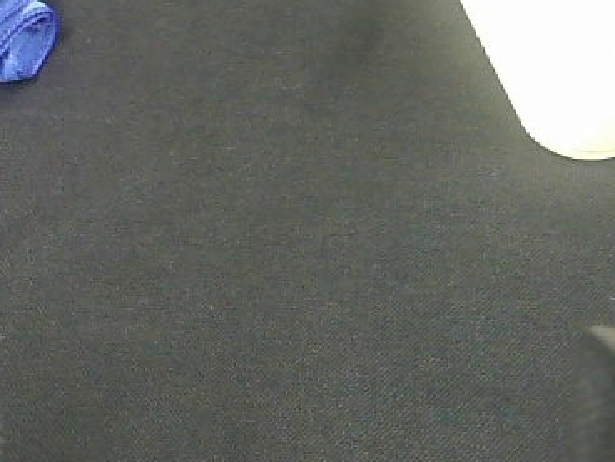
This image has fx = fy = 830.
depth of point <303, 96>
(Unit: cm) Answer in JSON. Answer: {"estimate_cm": 47}
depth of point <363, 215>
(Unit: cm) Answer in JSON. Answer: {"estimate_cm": 43}
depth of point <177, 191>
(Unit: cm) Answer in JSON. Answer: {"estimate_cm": 43}
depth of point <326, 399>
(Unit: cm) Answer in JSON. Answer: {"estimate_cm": 37}
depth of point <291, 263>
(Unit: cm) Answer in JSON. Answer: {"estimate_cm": 41}
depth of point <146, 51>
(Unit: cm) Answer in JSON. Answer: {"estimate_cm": 49}
